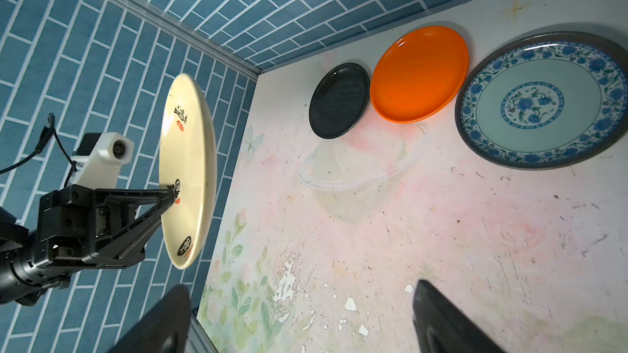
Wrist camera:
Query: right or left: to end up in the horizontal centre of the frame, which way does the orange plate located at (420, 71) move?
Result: left
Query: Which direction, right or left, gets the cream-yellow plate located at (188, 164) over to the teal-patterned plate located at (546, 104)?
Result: right
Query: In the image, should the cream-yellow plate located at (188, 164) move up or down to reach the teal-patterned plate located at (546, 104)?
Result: up
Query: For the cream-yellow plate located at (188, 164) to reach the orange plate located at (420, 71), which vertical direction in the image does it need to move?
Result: up
